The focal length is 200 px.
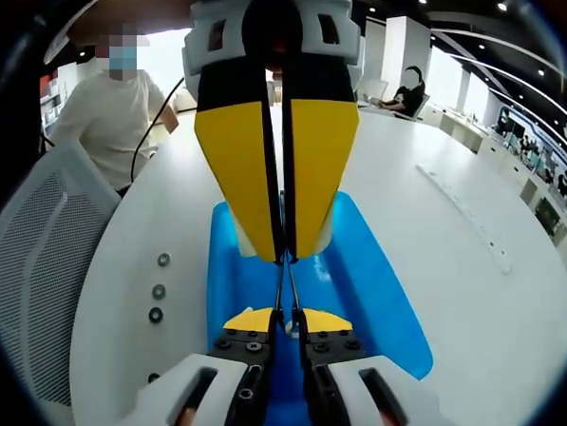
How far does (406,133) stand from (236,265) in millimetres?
662

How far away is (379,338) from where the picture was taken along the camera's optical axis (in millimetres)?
117

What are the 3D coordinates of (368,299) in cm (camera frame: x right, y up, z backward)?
(6.6, -6.7, -13.6)

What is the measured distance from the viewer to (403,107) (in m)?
1.635

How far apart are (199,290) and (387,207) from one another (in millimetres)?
248

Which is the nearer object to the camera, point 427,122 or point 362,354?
point 362,354

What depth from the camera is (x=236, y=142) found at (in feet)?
0.169

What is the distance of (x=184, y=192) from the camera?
0.267 meters

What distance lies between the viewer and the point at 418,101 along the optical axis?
1.552 metres

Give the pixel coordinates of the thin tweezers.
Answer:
(279, 286)

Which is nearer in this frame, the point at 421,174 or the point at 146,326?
the point at 146,326

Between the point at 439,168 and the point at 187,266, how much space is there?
0.527 meters

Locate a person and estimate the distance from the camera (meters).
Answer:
(406,90), 1.608 meters

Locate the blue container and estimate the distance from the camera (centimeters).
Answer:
[383,311], 11.8 centimeters

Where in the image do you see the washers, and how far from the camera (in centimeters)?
(157, 291), 15.3 centimeters

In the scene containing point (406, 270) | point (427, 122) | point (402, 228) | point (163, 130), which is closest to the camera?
point (406, 270)

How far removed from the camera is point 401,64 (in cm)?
249.6

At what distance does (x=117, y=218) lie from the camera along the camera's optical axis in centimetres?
22.4

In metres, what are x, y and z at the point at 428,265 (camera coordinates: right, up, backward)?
(0.163, -0.058, -0.177)

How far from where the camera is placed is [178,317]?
138mm

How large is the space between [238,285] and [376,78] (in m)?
4.400
